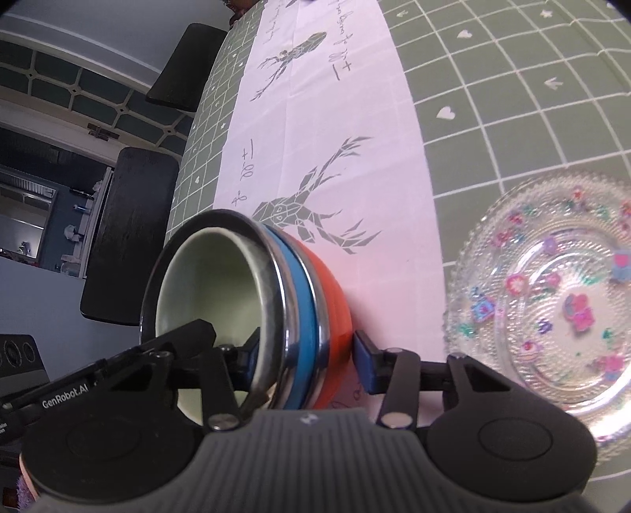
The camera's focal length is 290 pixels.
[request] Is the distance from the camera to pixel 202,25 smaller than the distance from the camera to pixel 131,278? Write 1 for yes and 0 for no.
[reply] 0
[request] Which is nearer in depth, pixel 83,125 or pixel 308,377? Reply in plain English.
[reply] Pretty sure it's pixel 308,377.
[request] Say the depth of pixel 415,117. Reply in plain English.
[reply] About 0.214 meters.
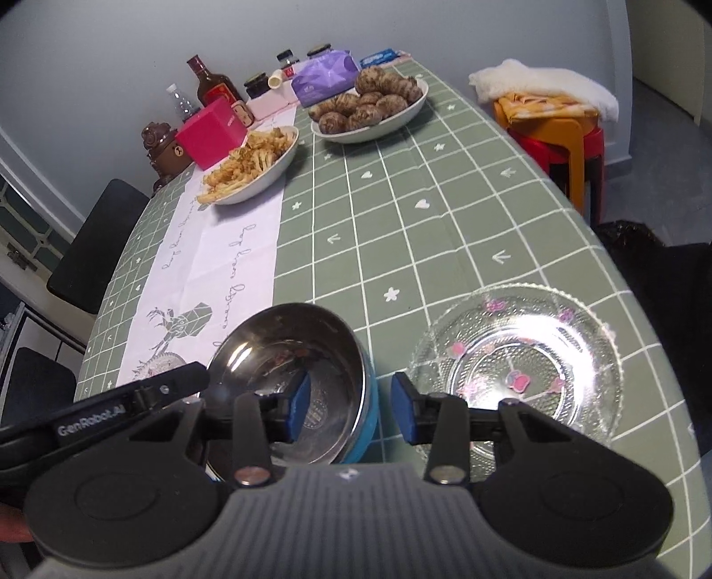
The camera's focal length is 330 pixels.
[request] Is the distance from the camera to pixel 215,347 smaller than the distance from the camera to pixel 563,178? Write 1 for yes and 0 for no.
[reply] 1
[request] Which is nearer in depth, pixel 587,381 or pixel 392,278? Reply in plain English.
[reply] Pretty sure it's pixel 587,381.
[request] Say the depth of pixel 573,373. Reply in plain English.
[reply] About 0.185 meters.
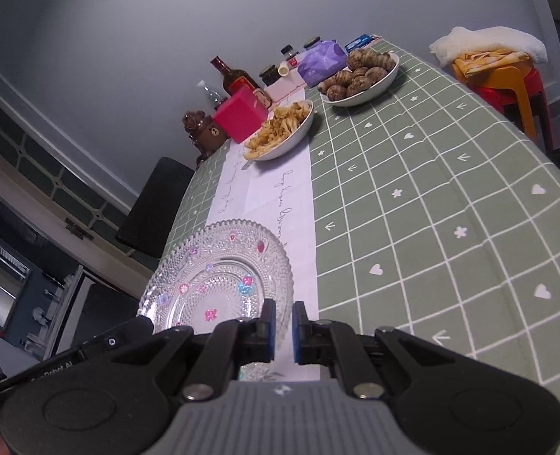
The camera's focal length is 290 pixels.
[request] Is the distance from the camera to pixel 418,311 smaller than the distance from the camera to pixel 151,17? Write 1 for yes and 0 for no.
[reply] 1
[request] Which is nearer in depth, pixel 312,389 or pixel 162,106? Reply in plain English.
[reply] Pretty sure it's pixel 312,389.
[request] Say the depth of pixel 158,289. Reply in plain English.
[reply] About 0.211 meters.
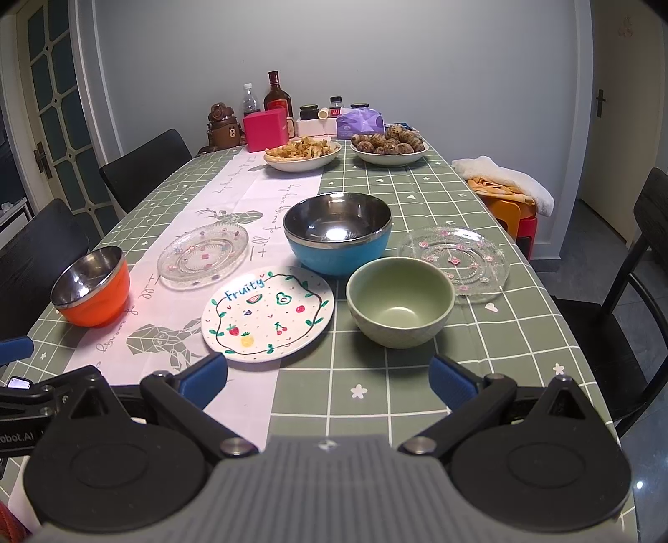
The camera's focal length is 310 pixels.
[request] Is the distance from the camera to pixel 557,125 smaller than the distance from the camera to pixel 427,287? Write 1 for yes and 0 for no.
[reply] 0
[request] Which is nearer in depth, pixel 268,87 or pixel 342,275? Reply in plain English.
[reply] Pretty sure it's pixel 342,275.
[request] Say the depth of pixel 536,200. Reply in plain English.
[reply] About 0.874 meters.
